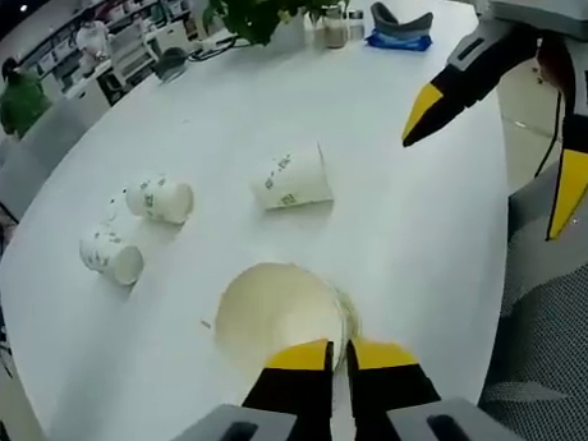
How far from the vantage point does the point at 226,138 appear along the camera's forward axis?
45.5 centimetres

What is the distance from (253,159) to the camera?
0.41 metres

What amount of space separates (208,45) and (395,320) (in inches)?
43.70

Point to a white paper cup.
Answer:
[284,313]

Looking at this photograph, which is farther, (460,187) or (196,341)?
(460,187)

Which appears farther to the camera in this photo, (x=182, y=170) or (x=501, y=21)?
(x=182, y=170)

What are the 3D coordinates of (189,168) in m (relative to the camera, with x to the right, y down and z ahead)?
(-0.179, -0.086, 0.431)

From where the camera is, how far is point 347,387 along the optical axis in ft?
0.68

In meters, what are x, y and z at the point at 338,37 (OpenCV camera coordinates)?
(0.102, -0.499, 0.611)

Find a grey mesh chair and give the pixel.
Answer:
(560, 330)

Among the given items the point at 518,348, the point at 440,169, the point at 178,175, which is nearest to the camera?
the point at 518,348

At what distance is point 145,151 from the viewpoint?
0.51m

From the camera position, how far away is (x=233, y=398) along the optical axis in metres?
0.22

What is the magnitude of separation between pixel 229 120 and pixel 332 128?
0.21 metres

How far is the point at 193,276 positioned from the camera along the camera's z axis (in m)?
0.31

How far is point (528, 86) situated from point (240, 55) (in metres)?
2.83

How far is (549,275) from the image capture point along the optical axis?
0.19 metres

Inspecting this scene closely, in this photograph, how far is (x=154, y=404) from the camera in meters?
0.23

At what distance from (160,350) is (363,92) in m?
0.52
